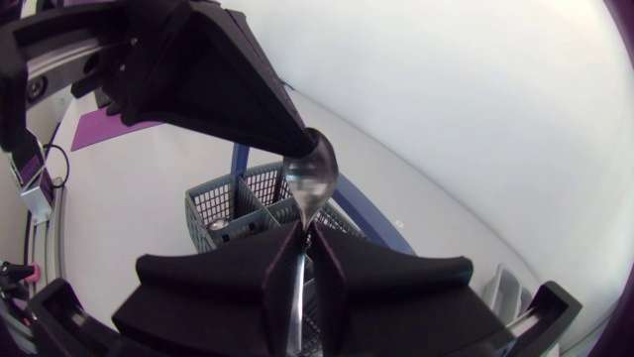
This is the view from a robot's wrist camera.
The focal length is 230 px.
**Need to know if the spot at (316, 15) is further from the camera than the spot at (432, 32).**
Yes

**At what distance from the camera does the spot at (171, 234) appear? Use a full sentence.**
From the lens, the spot at (171, 234) is about 30.3 centimeters away.

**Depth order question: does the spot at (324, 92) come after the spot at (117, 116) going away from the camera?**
Yes

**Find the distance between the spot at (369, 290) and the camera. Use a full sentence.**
Seen from the camera, the spot at (369, 290) lies at a depth of 3.8 centimeters.

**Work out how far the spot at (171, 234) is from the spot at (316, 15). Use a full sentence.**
The real-world distance between the spot at (171, 234) and the spot at (316, 15) is approximately 89.6 centimeters.

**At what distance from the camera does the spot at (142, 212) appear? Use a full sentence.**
The distance between the lens and the spot at (142, 212) is 31.2 centimeters.

